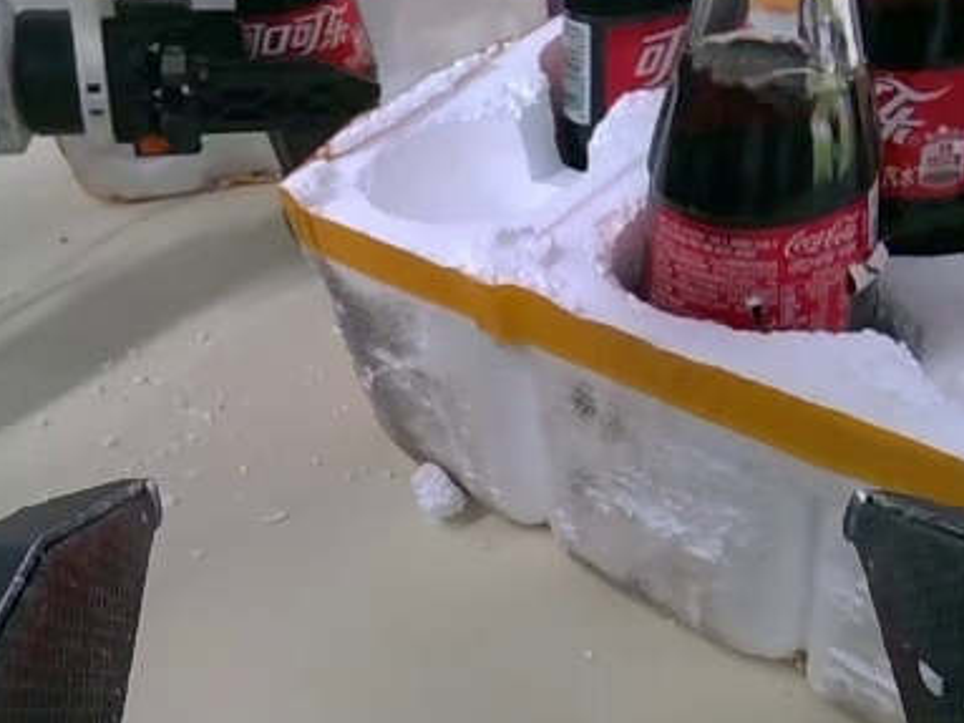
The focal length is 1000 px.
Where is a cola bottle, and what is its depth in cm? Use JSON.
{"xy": [763, 157], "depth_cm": 20.3}
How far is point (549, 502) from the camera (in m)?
0.282
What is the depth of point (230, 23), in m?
0.399
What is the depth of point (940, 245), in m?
0.257
